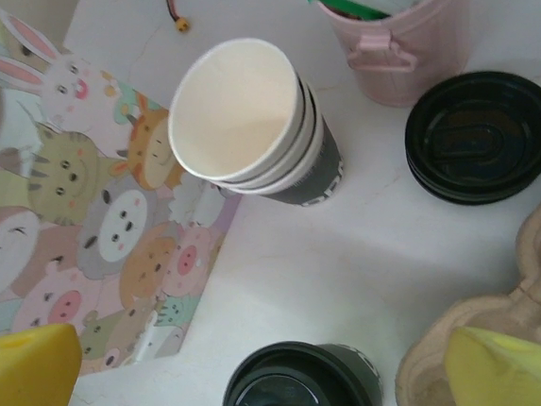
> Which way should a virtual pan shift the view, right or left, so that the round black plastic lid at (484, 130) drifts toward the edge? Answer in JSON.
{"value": "left"}
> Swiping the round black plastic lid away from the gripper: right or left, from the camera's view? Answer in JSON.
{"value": "right"}
